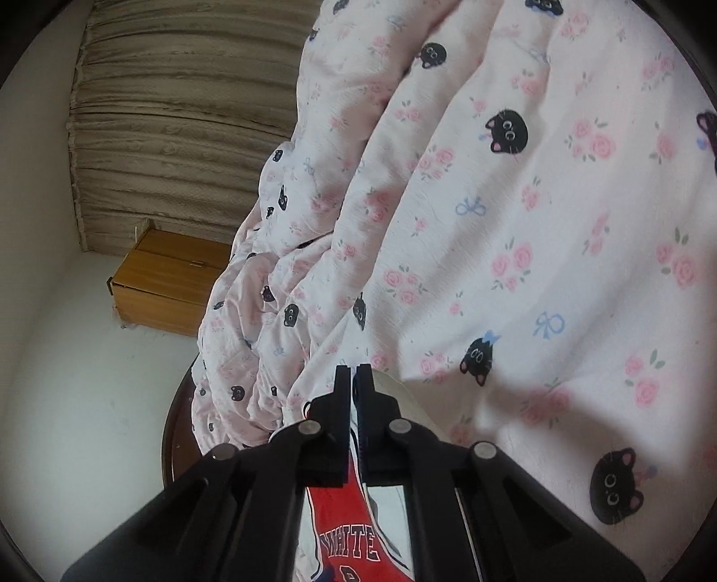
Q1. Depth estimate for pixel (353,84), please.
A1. 18.1cm.

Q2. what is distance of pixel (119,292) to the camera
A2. 142.4cm.

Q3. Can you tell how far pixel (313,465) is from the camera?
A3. 7.0cm.

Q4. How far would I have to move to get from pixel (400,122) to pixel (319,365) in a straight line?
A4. 25.3cm.

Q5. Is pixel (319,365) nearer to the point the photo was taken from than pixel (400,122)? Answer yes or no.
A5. No.

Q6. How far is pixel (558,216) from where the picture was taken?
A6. 9.7cm.

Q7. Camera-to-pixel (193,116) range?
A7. 126.6cm.

